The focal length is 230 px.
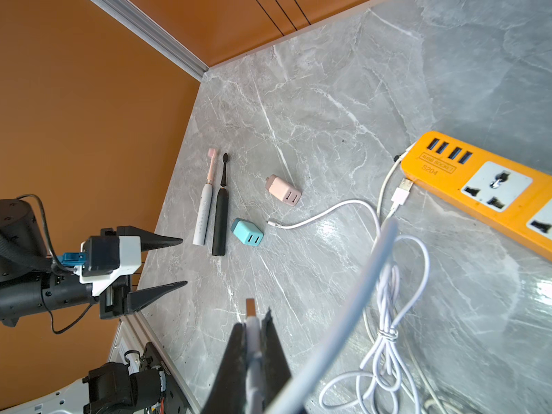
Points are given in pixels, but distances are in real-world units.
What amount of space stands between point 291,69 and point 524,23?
31.7cm

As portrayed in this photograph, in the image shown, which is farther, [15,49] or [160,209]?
[160,209]

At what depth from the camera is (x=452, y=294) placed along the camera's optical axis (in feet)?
0.83

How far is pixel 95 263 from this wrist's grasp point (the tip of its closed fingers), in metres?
0.20

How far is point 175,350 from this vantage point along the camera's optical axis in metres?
0.50

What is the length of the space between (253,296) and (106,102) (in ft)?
1.99

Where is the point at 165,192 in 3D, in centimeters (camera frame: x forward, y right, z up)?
(73.5, -37.0, 4.6)

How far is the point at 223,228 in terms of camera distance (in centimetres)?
47.5

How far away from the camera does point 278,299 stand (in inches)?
14.68

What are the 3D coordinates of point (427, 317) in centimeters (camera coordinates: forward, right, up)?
(26.1, 15.6, -10.7)

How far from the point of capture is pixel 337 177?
357 millimetres

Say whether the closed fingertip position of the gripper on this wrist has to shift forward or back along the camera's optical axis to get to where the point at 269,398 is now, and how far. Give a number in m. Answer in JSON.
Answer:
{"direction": "back", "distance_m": 0.033}

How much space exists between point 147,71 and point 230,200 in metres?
0.47

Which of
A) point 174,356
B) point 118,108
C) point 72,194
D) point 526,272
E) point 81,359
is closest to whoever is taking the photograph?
point 526,272

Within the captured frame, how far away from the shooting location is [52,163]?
20.39 inches

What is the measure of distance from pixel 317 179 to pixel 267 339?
0.31 meters

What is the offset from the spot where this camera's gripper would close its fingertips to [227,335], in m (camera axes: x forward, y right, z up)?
(0.324, -0.081, -0.168)

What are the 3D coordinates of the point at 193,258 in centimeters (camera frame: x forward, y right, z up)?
(53.4, -19.9, -11.4)

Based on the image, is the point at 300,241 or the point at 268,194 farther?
the point at 268,194

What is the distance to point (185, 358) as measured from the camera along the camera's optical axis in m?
0.47

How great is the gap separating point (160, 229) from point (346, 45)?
0.62 meters

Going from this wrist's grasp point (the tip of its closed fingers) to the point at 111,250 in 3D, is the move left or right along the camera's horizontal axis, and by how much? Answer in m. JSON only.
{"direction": "left", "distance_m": 0.153}

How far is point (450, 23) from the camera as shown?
0.31 metres

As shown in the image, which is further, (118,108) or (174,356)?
(118,108)

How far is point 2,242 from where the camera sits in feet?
0.65

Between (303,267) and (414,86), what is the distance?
27.5cm

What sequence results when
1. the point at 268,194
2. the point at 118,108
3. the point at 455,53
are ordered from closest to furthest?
the point at 455,53 < the point at 268,194 < the point at 118,108
